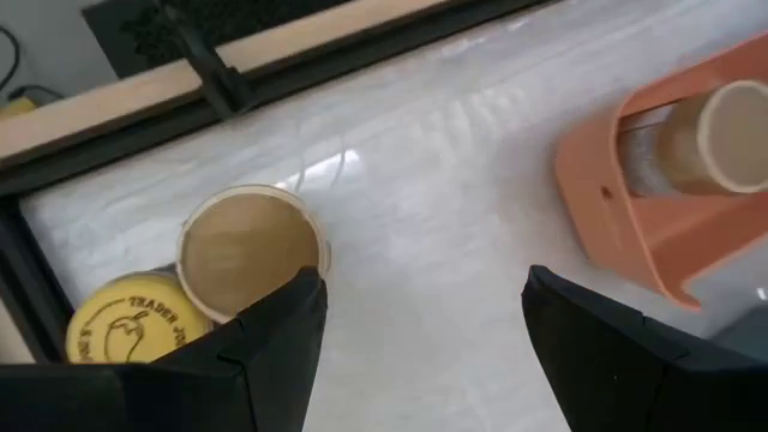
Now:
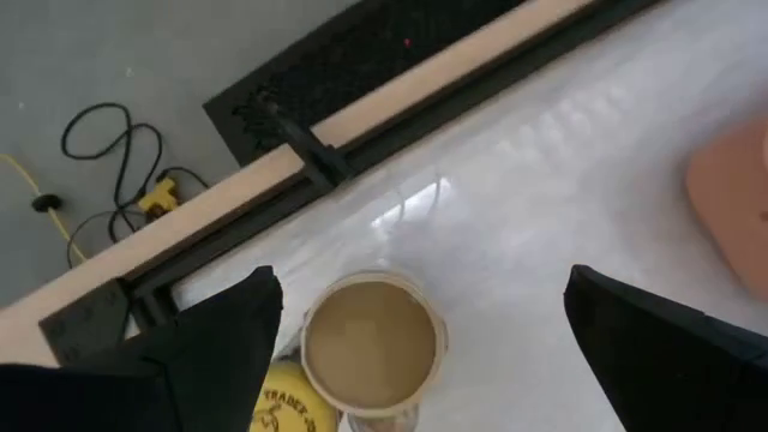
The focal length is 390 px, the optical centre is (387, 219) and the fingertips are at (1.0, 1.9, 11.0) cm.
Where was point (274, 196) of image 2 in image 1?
[163, 112]
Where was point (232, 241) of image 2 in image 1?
[106, 157]
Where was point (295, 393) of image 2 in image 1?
[166, 301]
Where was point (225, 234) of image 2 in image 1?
[98, 147]
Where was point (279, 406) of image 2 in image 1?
[146, 313]
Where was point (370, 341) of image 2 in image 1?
[251, 255]
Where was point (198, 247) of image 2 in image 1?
[66, 156]
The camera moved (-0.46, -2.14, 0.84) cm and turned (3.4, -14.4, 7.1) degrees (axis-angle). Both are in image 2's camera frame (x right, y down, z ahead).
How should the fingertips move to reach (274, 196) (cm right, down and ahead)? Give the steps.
Match in image 1: (163, 112)
Lens distortion: small
Without the rotation = (163, 112) rotated by (-3.4, 14.4, -7.1) degrees = (272, 166)
Shift in y = 166 - 196 = -30 px
Pixels from centre = 166 - 219 = -53 px
Depth = (focal length * move down - pixels from centre * move ahead) / shift = (390 * (-2.14) - (-53) * 0.84) / (-30) = (-834.6 - (-44.52)) / (-30) = -790.08 / (-30) = 26.3 cm
Right of the camera = (x - centre x) * depth / focal length = (274 - 387) * 26.3 / 390 = -7.6 cm
Down from the camera = (y - centre y) * depth / focal length = (196 - 219) * 26.3 / 390 = -1.6 cm
Offset = (right, down, depth) - fingertips = (-7.6, -1.6, 26.3) - (1.0, 1.9, 11.0) = (-8.6, -3.5, 15.3) cm
Would closing now pinch that exact spot? no
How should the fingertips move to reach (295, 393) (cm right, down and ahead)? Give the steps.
Match in image 1: (166, 301)
Lens distortion: small
Without the rotation = (166, 301) rotated by (-3.4, 14.4, -7.1) degrees = (291, 335)
Shift in y = 335 - 393 = -58 px
Pixels from centre = 335 - 219 = 116 px
Depth = (focal length * move down - pixels from centre * move ahead) / shift = (390 * (-2.14) - 116 * 0.84) / (-58) = (-834.6 - 97.44) / (-58) = -932.04 / (-58) = 16.1 cm
Right of the camera = (x - centre x) * depth / focal length = (295 - 387) * 16.1 / 390 = -3.8 cm
Down from the camera = (y - centre y) * depth / focal length = (393 - 219) * 16.1 / 390 = 7.2 cm
Offset = (right, down, depth) - fingertips = (-3.8, 7.2, 16.1) - (1.0, 1.9, 11.0) = (-4.8, 5.3, 5.1) cm
Would closing now pinch that exact spot? no
